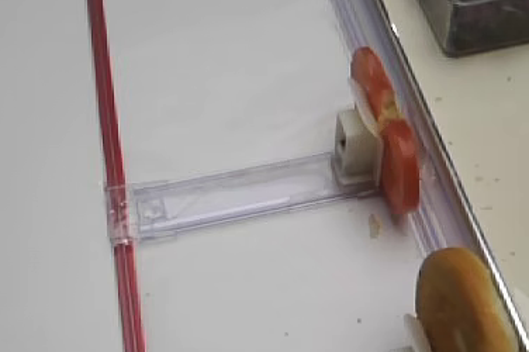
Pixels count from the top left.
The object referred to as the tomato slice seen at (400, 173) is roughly 0.05 metres long.
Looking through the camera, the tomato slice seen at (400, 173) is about 0.34 metres away.
